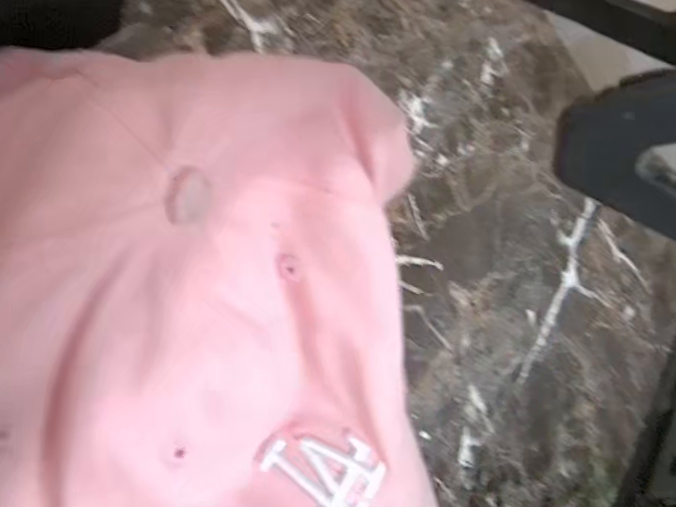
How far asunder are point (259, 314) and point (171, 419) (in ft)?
0.135

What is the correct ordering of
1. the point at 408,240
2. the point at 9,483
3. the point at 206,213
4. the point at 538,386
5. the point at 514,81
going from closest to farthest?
the point at 9,483, the point at 206,213, the point at 408,240, the point at 538,386, the point at 514,81

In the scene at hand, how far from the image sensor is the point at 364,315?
24.2 cm

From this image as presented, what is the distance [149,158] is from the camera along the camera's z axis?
0.193 meters

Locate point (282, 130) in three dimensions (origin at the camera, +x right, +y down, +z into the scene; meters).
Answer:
(-0.019, -0.038, 0.218)

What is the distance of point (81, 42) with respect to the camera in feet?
0.861

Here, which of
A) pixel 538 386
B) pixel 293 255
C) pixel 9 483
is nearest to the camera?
pixel 9 483

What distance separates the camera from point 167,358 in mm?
191

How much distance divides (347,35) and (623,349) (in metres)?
0.291

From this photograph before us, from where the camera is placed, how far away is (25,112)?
0.196m

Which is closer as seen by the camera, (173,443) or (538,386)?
(173,443)

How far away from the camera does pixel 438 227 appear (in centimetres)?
41.5

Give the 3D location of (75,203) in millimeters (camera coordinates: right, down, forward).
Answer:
(-73, -13, 184)

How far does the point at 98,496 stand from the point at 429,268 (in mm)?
256

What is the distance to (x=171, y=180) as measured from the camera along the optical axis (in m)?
0.194

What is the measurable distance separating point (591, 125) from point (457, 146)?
325mm

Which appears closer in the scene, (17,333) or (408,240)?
(17,333)

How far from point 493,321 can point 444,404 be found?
0.067m

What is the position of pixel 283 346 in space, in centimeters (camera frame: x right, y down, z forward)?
(-1.8, 2.8, 22.4)

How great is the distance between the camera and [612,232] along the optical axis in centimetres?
52.8

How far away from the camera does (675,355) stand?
0.534m

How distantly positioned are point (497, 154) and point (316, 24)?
6.20 inches
